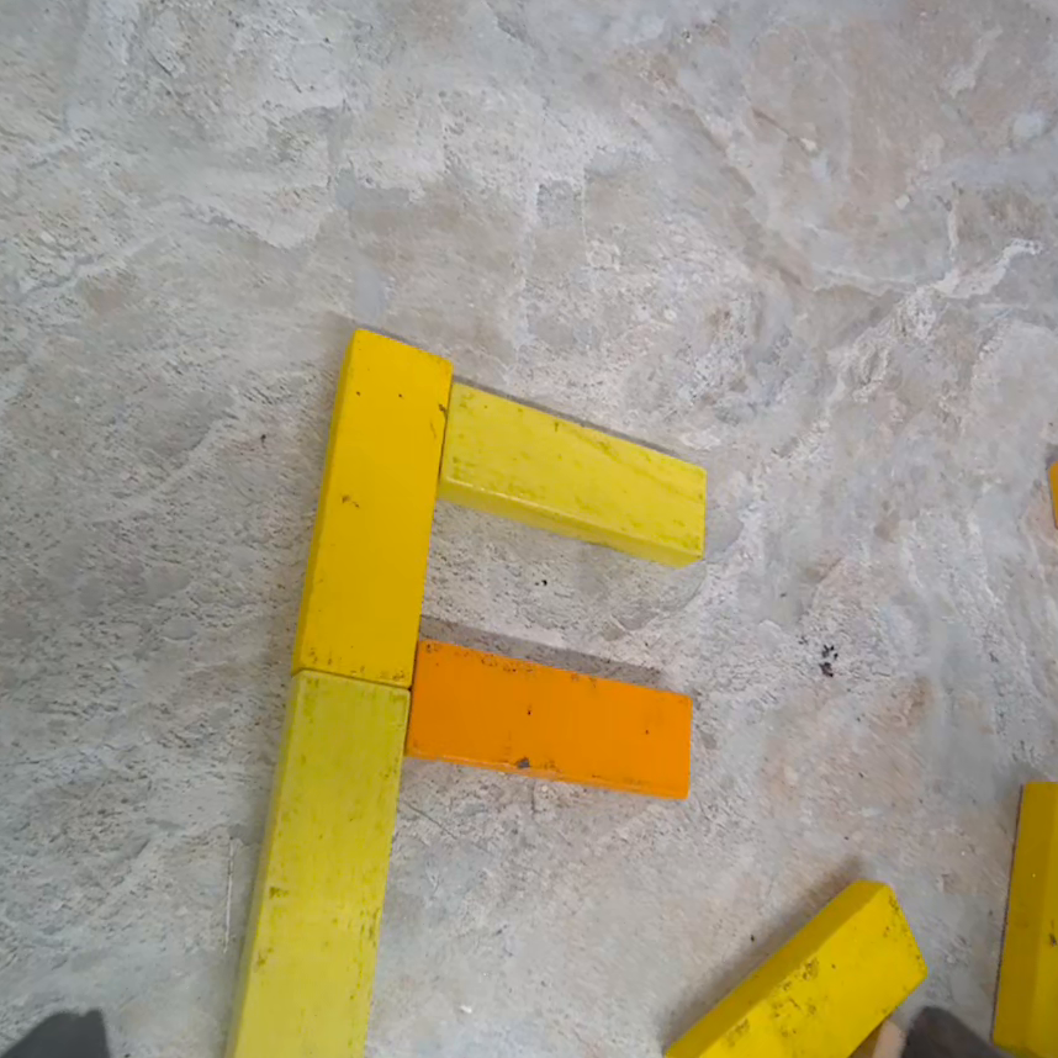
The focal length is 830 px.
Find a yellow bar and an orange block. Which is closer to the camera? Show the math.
Yellow bar: pixel (299, 1038), depth ~ 17.8 cm
Orange block: pixel (496, 714), depth ~ 21.4 cm
Depths: 17.8 < 21.4
Closer to the camera: yellow bar
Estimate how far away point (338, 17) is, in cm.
25.7
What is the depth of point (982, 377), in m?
0.352
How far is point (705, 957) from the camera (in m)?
0.237
